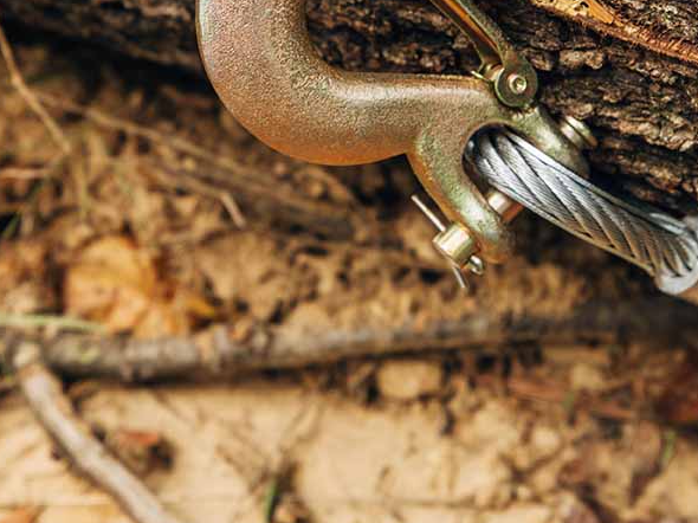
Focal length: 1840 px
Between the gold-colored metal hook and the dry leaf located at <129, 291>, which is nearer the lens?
the gold-colored metal hook
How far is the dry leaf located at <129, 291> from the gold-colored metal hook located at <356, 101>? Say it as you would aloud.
six inches
